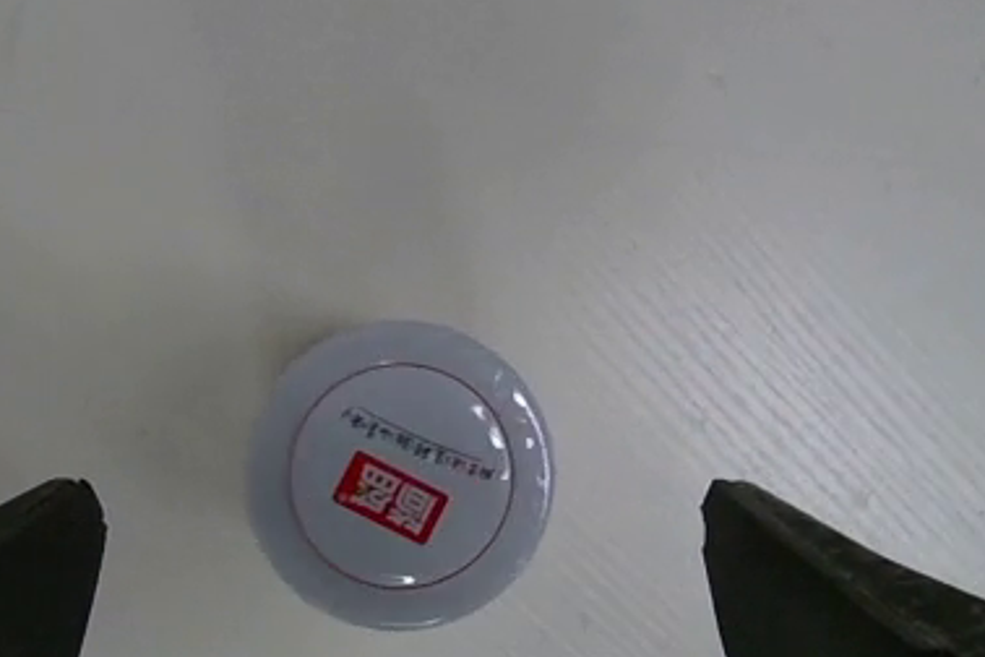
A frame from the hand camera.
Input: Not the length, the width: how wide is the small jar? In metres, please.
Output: 0.059 m.
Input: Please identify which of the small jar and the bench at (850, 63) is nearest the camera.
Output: The small jar.
